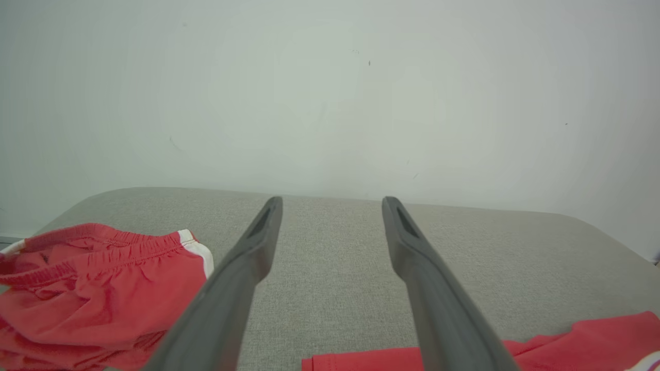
Checking the spot at column 487, row 50 against the jersey @ column 592, row 340, the one with less depth is the jersey @ column 592, row 340.
Seen from the camera, the shorts @ column 93, row 289 lies at a depth of 18.5cm.
From the camera's viewpoint, the closer of the spot at column 236, row 313 and the spot at column 270, row 320 is the spot at column 236, row 313.
